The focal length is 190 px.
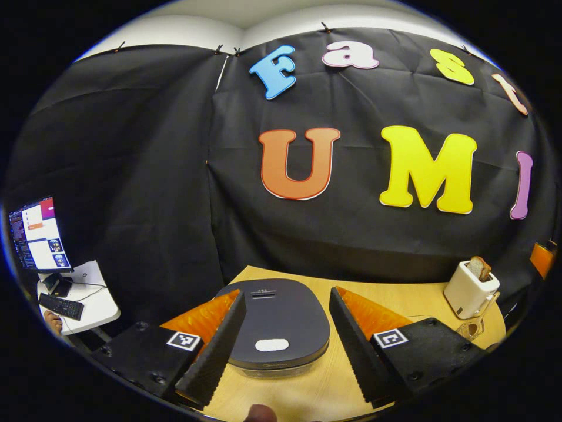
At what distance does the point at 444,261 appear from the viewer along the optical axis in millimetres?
428

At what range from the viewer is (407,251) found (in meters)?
0.483

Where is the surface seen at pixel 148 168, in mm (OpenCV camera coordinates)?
(-558, -202, 616)

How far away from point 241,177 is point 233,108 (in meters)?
0.381

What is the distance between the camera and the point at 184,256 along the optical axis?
2.502ft

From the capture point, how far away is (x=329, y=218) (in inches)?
23.41

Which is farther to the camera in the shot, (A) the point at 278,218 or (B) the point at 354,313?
(A) the point at 278,218

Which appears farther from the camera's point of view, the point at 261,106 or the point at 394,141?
the point at 261,106

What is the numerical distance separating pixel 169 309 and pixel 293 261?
2.435 feet

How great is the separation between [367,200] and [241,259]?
631 mm

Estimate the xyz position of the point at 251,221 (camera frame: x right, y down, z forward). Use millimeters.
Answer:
(-117, 45, 736)

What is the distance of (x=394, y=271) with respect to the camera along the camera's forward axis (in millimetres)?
535

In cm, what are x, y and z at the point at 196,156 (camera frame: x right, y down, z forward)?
(-38.0, -27.5, 74.1)

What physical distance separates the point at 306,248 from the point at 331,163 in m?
0.347

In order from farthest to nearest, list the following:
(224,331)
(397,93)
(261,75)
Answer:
(261,75)
(397,93)
(224,331)

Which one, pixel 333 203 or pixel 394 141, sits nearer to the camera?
pixel 394 141

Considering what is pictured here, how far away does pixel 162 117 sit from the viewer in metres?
0.592

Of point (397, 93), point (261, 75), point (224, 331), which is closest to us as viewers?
point (224, 331)

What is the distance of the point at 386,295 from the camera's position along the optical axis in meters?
0.498

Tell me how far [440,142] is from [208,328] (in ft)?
2.118

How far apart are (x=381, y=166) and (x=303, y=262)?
48.3cm

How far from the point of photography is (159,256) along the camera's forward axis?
69.0cm

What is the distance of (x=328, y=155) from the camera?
0.571 metres
